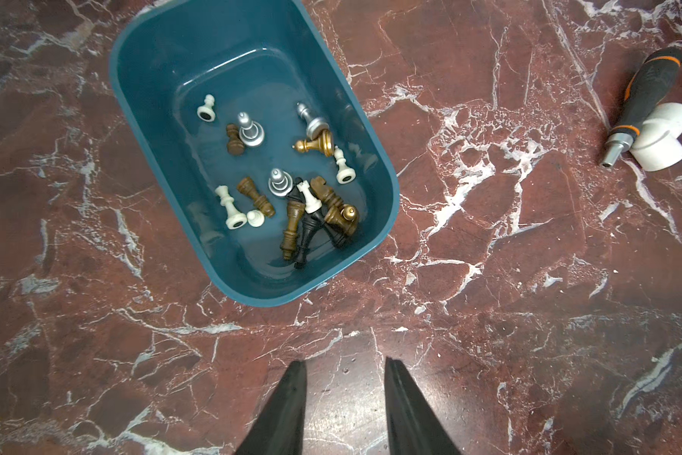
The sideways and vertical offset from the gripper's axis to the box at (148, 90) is 0.18 m left and 0.09 m up.
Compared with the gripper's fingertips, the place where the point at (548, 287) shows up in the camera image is higher.
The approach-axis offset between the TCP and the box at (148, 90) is 0.19 m.
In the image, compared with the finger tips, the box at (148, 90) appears higher.
